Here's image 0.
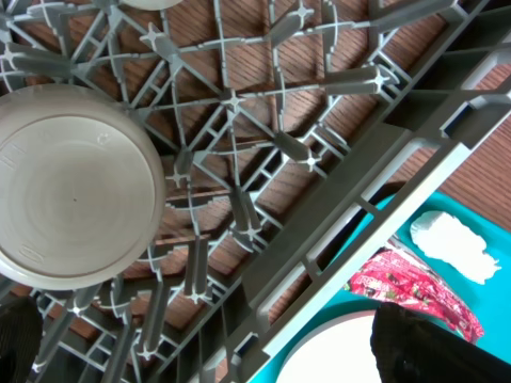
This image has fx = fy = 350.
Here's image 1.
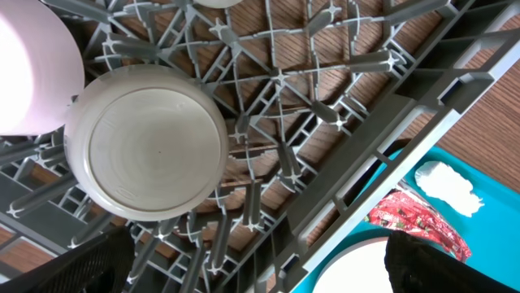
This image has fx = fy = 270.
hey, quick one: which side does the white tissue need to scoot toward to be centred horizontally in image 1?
Left
